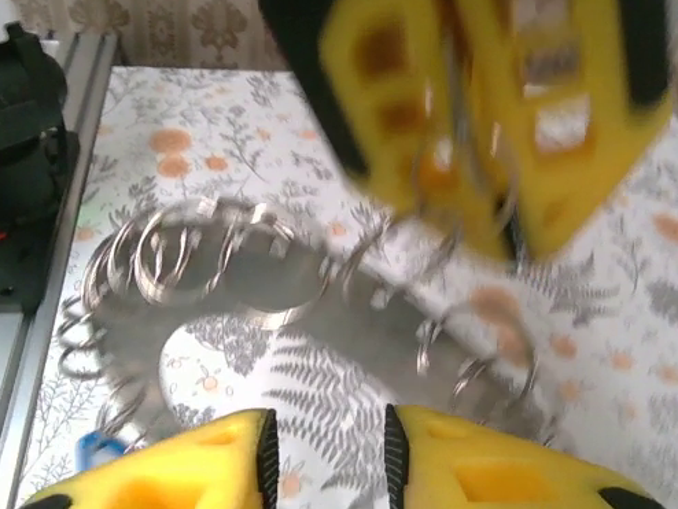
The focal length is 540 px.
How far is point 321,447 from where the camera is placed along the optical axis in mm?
326

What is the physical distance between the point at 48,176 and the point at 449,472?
0.412 meters

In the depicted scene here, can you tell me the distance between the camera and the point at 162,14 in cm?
62.7

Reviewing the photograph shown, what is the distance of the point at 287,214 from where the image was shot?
1.507 feet

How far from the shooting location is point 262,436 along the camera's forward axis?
0.085 meters

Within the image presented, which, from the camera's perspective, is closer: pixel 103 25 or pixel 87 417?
pixel 87 417

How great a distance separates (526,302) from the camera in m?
0.432

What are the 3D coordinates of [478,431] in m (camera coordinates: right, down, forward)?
(0.021, 0.026, 0.081)

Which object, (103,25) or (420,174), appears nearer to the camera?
(420,174)

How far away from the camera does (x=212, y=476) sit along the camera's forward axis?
0.070 metres

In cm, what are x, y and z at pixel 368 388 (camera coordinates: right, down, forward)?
(1.9, 8.8, 35.8)

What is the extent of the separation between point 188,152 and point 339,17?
44.5 centimetres

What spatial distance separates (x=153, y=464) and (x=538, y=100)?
77 mm

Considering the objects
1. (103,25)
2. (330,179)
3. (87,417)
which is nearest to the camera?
(87,417)

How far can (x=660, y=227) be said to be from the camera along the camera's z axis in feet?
1.732

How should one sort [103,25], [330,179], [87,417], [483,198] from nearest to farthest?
[483,198], [87,417], [330,179], [103,25]

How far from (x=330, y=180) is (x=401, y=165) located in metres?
0.410

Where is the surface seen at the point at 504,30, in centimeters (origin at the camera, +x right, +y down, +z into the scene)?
(2.4, -3.2, 7.6)

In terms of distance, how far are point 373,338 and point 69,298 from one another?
21.6 cm

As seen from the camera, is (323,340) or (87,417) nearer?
(87,417)

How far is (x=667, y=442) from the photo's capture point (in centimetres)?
36.4

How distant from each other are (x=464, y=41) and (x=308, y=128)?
0.485 metres

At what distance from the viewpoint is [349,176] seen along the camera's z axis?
0.324ft
